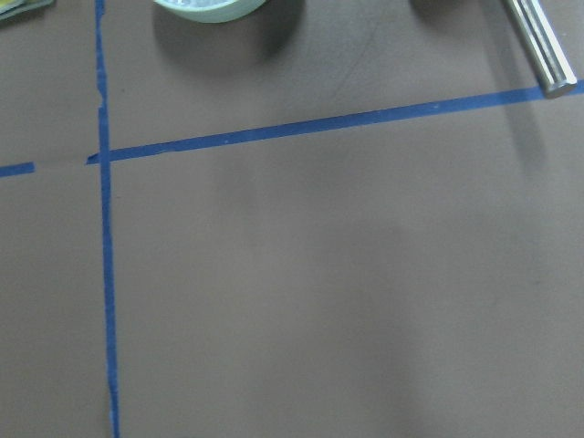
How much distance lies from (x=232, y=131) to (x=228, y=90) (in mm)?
36

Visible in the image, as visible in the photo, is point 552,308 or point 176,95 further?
point 176,95

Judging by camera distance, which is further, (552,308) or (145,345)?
(145,345)

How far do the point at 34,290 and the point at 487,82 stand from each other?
42.2 cm

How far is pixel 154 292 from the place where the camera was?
1.177 feet

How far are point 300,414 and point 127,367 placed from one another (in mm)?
152

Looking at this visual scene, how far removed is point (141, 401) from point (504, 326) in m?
0.295

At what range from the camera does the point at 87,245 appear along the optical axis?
14.70 inches

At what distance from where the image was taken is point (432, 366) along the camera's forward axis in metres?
0.315

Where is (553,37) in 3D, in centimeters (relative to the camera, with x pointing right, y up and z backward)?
(16.4, 11.3, -26.5)

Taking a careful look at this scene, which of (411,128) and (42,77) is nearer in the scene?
(411,128)

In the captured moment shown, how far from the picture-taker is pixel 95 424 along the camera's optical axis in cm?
36.1

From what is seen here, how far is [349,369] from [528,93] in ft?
0.815

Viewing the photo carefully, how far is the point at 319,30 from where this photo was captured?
1.139 ft

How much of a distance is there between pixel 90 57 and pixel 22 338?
0.263 meters

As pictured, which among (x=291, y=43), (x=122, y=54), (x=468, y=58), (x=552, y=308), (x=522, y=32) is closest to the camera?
(x=522, y=32)

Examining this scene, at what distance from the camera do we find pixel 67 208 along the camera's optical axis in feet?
1.245

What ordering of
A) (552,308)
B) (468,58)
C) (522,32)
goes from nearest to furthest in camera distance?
1. (522,32)
2. (552,308)
3. (468,58)

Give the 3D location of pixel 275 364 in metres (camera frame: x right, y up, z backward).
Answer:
(-0.014, -0.117, -0.336)

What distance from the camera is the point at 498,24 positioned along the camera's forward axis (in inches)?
12.69

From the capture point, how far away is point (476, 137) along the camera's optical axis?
320 millimetres

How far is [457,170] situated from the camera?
0.321 metres

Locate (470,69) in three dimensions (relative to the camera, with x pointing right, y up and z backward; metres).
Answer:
(0.136, 0.114, -0.324)
